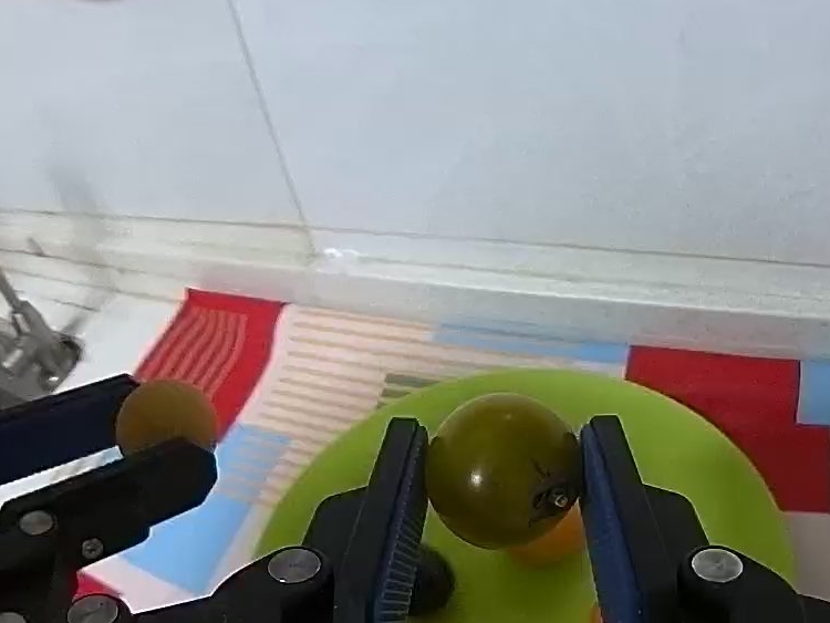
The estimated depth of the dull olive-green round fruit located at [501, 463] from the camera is 10.6 centimeters.
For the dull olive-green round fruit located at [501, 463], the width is 2.7 centimeters.
